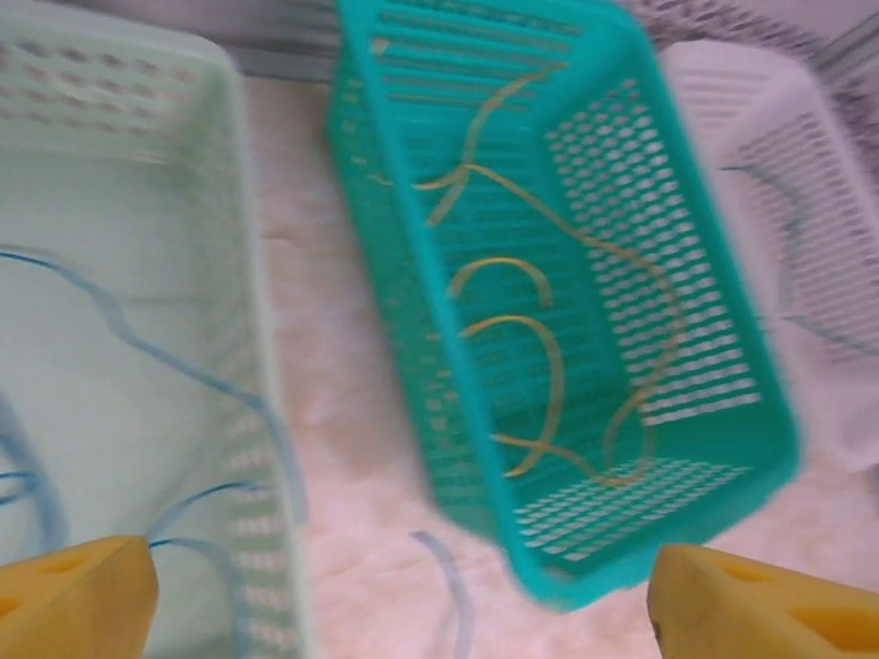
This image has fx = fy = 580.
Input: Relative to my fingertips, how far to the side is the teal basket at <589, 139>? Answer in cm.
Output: 14.6 centimeters right
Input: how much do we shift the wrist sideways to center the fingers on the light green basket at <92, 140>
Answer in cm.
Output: 15.9 centimeters left
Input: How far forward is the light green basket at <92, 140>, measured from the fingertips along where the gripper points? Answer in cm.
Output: 24.2 centimeters
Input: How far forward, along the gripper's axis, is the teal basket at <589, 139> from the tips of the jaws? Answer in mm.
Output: 411 millimeters
